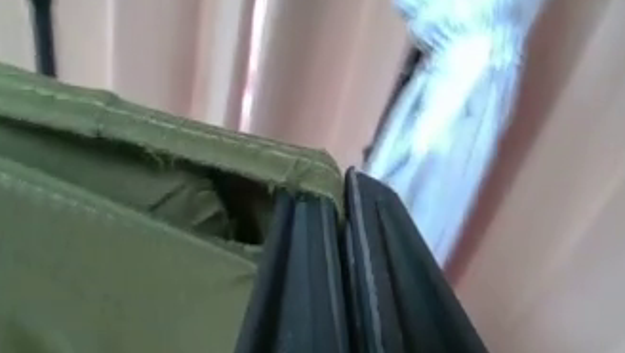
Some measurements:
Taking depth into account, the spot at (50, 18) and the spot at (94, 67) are 0.346 meters apart.
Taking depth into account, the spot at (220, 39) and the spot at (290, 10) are 0.151 meters apart.
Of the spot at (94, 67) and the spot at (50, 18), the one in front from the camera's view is the spot at (50, 18).
